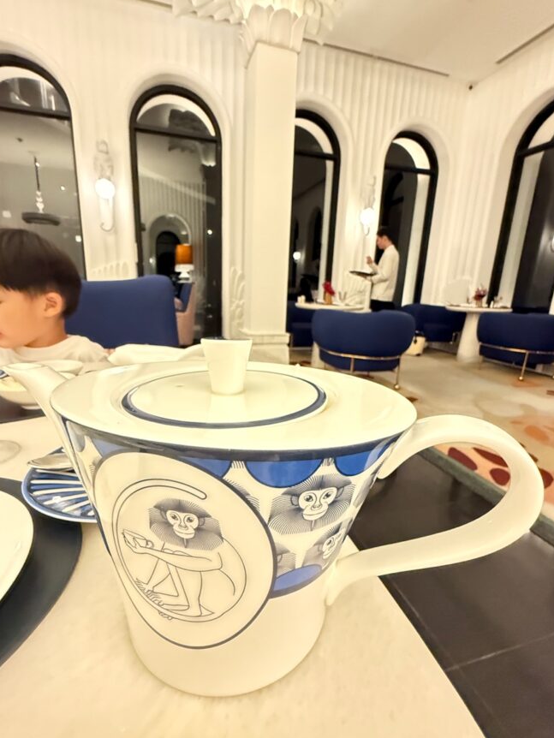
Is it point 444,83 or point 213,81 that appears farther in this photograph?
point 444,83

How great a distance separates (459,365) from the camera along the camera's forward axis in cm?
394

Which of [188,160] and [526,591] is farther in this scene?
[188,160]

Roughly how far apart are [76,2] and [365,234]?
322 centimetres

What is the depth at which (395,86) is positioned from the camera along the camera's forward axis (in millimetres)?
4309

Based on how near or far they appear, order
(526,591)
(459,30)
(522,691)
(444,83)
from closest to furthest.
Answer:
(522,691) → (526,591) → (459,30) → (444,83)

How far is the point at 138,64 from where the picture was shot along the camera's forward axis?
3.53 meters

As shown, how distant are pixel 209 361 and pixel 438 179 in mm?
5497

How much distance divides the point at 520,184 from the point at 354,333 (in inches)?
127

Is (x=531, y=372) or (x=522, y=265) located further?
(x=522, y=265)

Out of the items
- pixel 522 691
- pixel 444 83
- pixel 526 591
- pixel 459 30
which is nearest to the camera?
pixel 522 691

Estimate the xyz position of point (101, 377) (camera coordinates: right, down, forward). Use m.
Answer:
(-0.11, 0.01, 0.24)

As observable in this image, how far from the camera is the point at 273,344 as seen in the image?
3277 millimetres

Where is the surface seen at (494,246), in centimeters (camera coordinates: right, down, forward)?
(247, -139, 453)

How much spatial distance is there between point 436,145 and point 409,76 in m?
0.77

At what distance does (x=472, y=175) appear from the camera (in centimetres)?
458

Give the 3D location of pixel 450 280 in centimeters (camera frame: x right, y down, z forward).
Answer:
(212, -108, 485)

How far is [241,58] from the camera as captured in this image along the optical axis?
375cm

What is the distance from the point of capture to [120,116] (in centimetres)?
352

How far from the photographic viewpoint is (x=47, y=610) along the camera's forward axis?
234mm

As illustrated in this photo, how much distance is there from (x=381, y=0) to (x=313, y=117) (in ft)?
3.96

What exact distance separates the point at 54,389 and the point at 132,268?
386 cm

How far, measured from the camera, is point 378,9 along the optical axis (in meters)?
3.39
